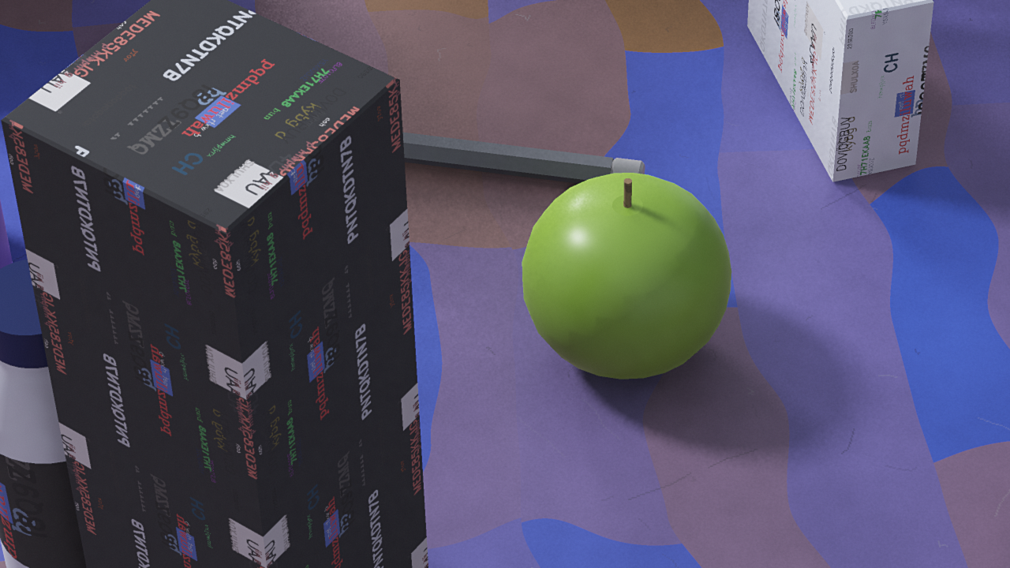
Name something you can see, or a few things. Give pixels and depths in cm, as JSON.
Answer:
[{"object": "pencil", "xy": [512, 159], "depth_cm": 96.0}]

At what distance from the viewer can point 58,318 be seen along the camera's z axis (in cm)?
73.3

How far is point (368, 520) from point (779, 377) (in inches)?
6.74

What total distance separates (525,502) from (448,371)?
0.060 m

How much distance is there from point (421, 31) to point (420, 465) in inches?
10.46

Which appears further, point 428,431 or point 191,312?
point 428,431

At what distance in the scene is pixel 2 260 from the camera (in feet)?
2.989

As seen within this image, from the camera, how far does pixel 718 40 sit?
39.99 inches

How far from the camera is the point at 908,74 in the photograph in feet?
3.069

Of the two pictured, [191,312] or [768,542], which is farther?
[768,542]

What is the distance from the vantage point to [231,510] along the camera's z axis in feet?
2.425

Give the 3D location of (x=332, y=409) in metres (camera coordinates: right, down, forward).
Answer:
(-0.045, 0.033, 0.741)

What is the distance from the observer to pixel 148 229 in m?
0.681

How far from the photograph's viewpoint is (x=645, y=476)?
0.869m

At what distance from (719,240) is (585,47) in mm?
160

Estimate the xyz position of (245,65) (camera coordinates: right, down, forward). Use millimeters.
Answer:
(-64, -54, 703)

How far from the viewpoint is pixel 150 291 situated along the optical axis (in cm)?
69.7

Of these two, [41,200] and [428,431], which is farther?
[428,431]
